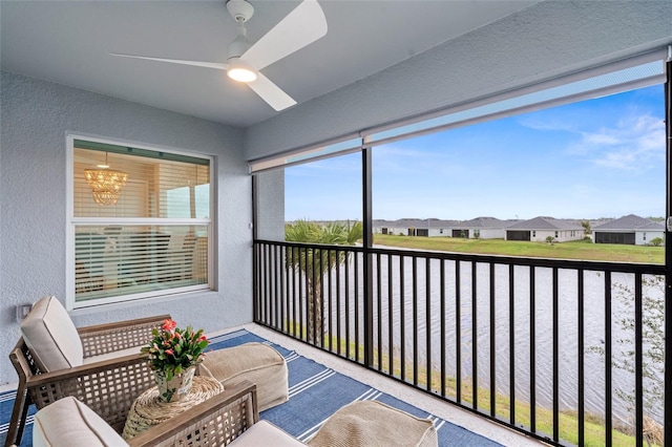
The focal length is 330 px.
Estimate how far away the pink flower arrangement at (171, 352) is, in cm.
147.5
